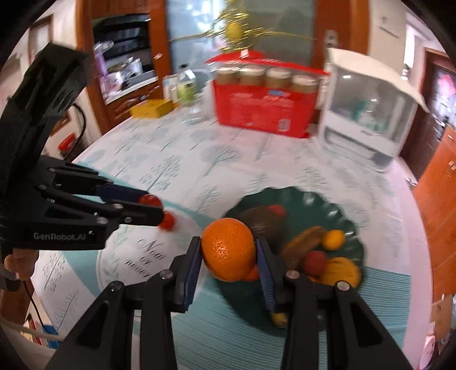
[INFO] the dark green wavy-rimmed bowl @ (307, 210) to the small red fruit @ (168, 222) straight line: 233 millimeters.
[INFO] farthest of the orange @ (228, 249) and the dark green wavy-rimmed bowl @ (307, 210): The dark green wavy-rimmed bowl.
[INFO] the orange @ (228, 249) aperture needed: 35 millimeters.
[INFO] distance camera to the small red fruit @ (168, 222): 261 millimeters.
